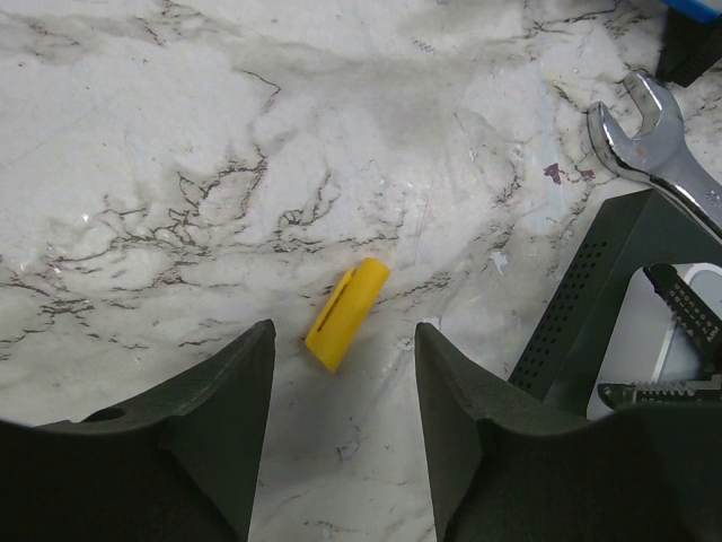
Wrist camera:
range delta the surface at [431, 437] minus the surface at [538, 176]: -2.7in
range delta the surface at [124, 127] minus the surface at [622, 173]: -1.8in
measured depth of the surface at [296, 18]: 6.4in
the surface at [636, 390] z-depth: 5.0in
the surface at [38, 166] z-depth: 5.6in
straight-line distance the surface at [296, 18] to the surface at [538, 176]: 4.5in
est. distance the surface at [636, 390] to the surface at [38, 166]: 7.8in
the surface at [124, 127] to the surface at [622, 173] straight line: 7.8in
